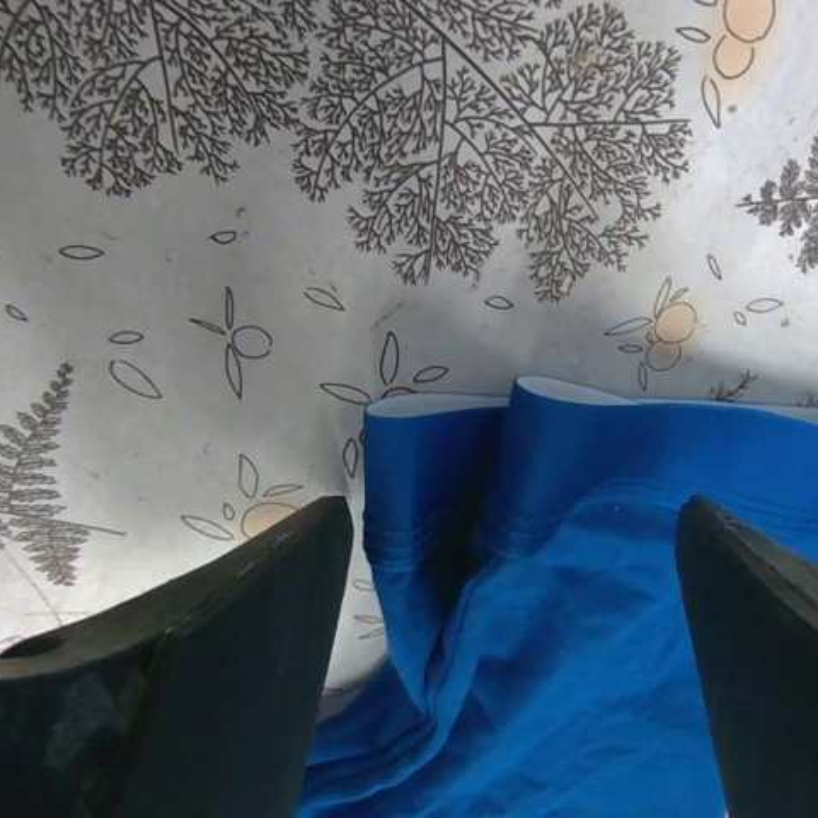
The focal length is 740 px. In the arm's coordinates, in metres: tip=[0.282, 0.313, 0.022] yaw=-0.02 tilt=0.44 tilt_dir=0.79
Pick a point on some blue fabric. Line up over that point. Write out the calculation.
Blue fabric: pixel (529, 714)
Where the gripper would land: (509, 508)
Offset right in the image ≈ 0.003 m
Offset up in the image ≈ -0.066 m
Image right, in the arm's axes = (cos(yaw), sin(yaw)) = (cos(-0.02), sin(-0.02)) = (1.000, -0.020)
Image up, in the arm's axes = (-sin(yaw), cos(yaw)) = (0.020, 1.000)
Move = offset right × image right + offset up × image up = 0.003 × (1.000, -0.020) + (-0.066) × (0.020, 1.000) = (0.002, -0.066) m
New position = tip + move = (0.282, 0.313) + (0.002, -0.066) = (0.284, 0.247) m
Length of the move = √(0.002² + (-0.066)²) = 0.066 m
Lined up to begin with (within 0.02 m)? 0.066 ≥ 0.02, so no
